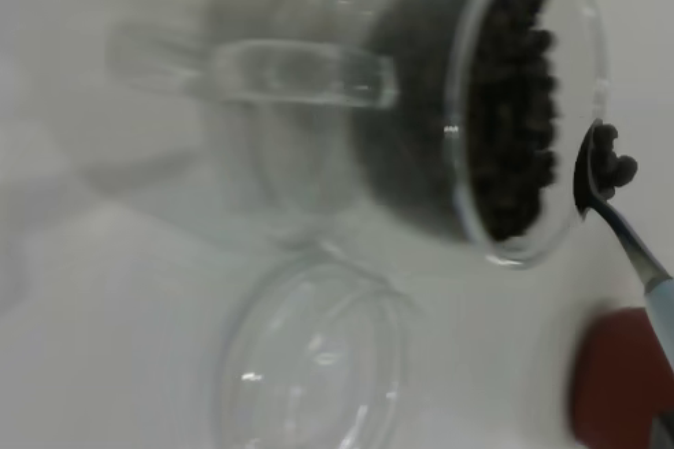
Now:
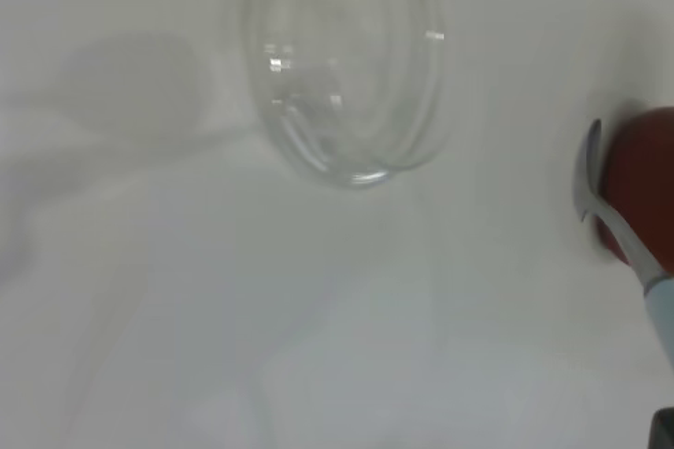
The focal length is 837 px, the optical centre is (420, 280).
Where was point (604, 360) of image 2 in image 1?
out of view
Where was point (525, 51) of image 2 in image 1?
[486, 306]
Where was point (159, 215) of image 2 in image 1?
out of view
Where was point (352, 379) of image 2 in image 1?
out of view
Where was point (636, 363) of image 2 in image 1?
out of view
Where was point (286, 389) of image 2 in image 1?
out of view
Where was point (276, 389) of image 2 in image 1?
out of view
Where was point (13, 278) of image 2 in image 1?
out of view
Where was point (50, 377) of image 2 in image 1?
out of view
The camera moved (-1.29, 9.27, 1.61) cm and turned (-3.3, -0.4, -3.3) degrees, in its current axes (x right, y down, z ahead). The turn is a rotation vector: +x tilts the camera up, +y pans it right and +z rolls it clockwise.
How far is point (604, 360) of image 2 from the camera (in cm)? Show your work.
In image 1: out of view, so can't triangulate
Depth ≈ 52.1 cm
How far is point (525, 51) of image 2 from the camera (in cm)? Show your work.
In image 1: (486, 306)
Lens distortion: small
Corrected for the turn = (486, 306) rotated by (3.3, 0.4, 3.3) degrees = (492, 262)
Disparity in y = 262 − 51 = 211 px
Pixels from centre = 262 − 280 = -18 px
Depth = (focal length × move down − pixels from centre × move ahead) / disparity = (837 × 9.27 − (-18) × 1.61) / 211 = (7758.99 − (-28.98)) / 211 = 7787.97 / 211 = 36.9 cm
